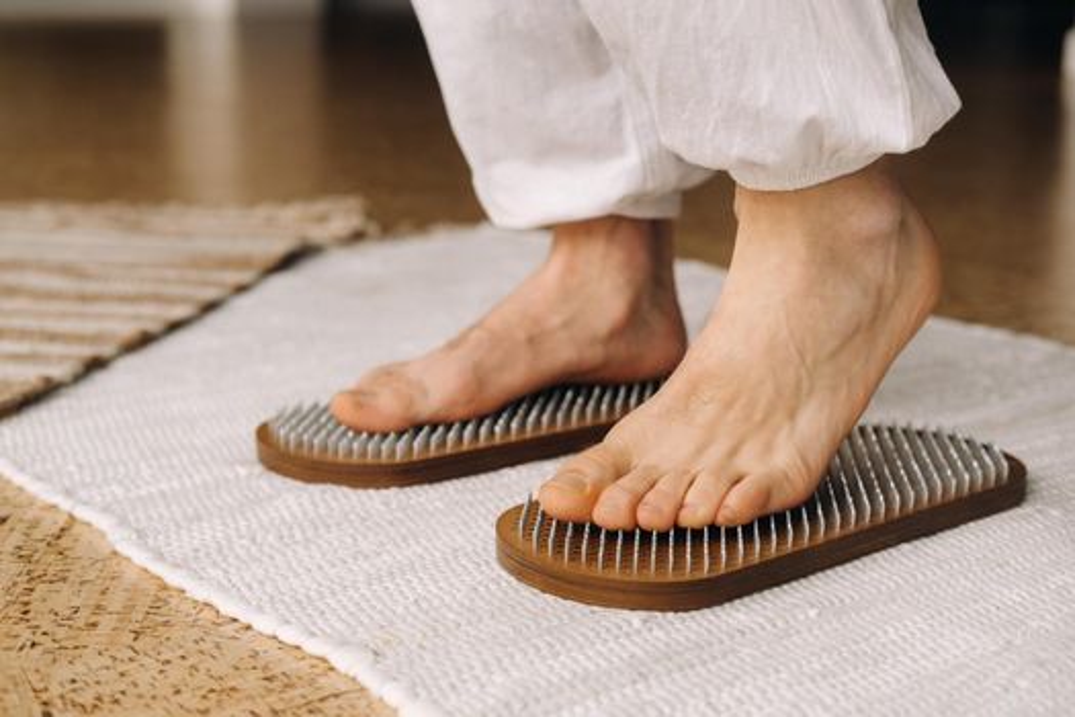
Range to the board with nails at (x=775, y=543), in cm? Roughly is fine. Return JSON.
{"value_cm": 113}

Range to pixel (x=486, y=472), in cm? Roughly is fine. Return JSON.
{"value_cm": 129}

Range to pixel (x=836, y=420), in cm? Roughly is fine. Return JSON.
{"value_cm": 120}

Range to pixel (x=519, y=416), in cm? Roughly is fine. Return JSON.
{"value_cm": 133}

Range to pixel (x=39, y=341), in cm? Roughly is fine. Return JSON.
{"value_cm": 159}

